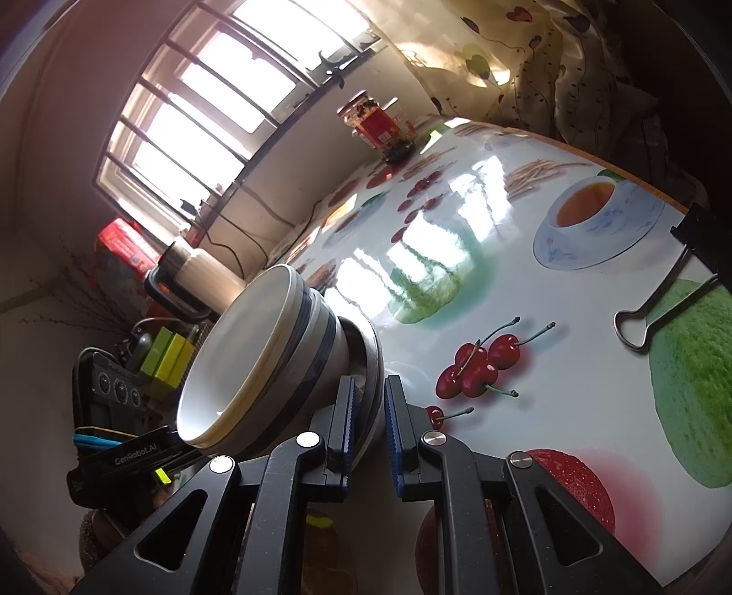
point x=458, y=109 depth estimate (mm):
443
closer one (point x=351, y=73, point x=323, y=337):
point x=323, y=337
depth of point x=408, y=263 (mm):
229
